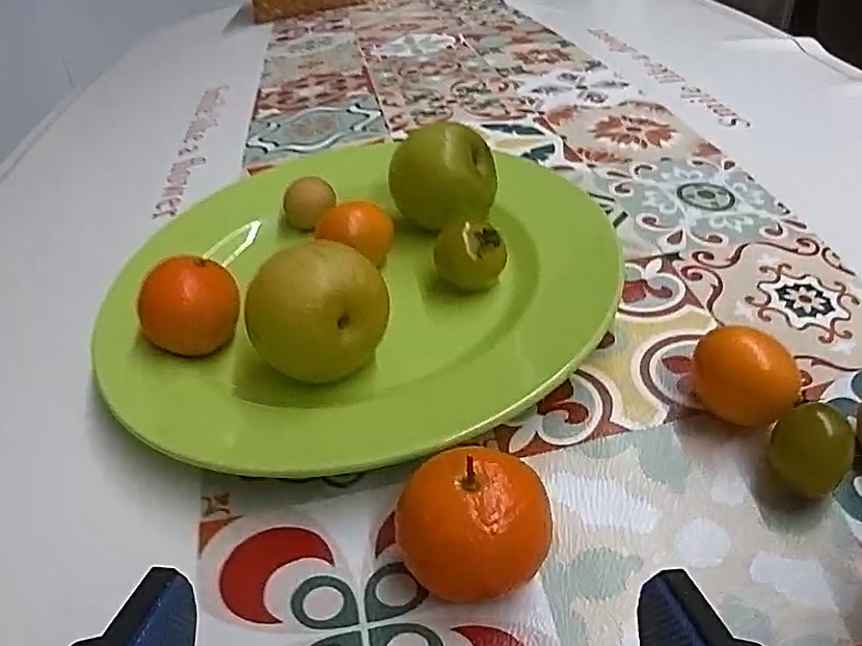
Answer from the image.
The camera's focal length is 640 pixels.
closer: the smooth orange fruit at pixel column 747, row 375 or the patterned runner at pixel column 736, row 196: the smooth orange fruit
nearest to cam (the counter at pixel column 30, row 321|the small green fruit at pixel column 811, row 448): the small green fruit
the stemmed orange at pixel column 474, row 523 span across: 4.0 cm
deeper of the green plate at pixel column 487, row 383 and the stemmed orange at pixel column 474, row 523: the green plate
